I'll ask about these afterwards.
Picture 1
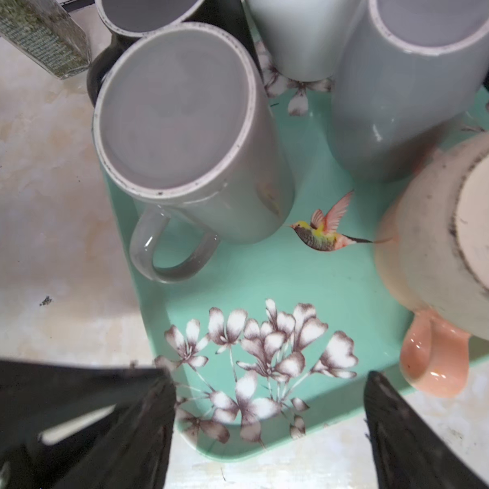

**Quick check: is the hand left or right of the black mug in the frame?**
right

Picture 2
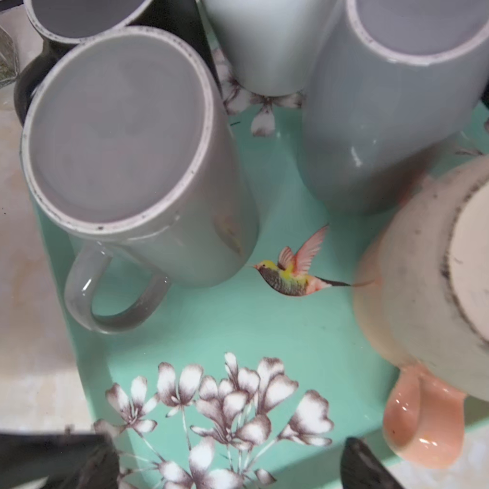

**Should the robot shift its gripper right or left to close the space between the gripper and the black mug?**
left

